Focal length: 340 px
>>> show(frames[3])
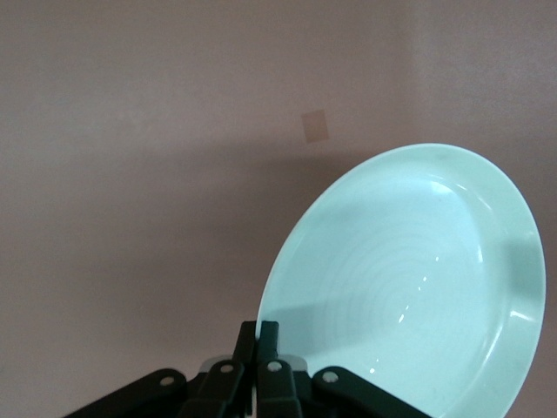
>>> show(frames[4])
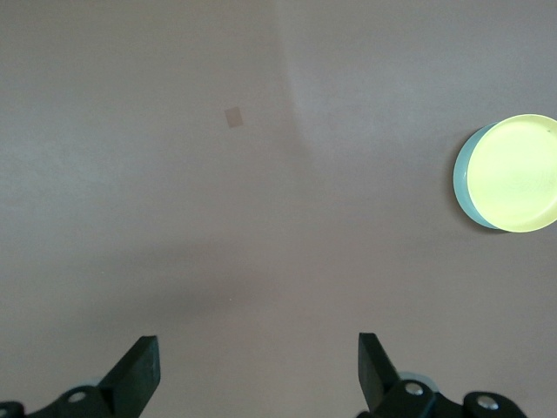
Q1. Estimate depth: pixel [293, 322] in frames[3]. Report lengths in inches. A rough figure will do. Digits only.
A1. 6

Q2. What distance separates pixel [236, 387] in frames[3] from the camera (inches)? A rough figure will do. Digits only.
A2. 4

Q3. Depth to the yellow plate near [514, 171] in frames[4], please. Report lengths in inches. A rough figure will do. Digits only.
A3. 22

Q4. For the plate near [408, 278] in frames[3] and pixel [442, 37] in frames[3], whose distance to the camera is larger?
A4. pixel [442, 37] in frames[3]

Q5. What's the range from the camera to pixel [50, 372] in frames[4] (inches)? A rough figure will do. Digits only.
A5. 23

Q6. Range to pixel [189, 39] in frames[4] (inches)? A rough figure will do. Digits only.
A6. 21

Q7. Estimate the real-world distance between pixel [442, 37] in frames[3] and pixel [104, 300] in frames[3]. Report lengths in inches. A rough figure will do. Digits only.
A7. 21

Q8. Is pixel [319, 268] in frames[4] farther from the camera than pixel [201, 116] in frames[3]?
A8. Yes

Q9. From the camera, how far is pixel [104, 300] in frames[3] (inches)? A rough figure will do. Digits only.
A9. 19

